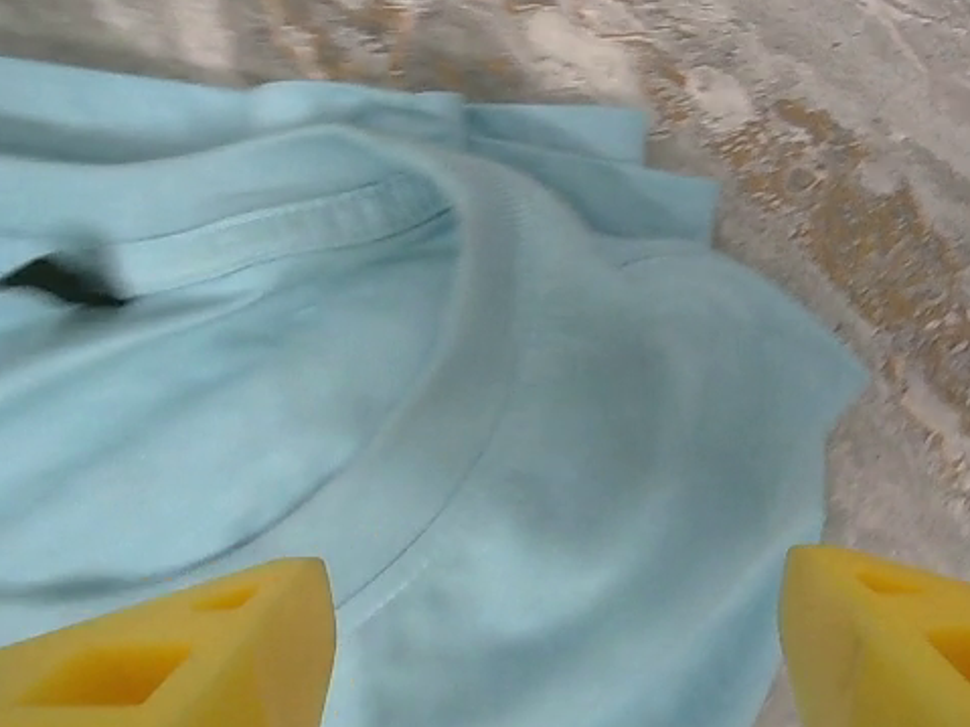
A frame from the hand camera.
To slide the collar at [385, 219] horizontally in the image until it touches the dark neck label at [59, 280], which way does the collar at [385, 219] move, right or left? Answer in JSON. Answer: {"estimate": "left"}
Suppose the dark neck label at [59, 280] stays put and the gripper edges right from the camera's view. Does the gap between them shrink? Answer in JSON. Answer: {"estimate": "no"}
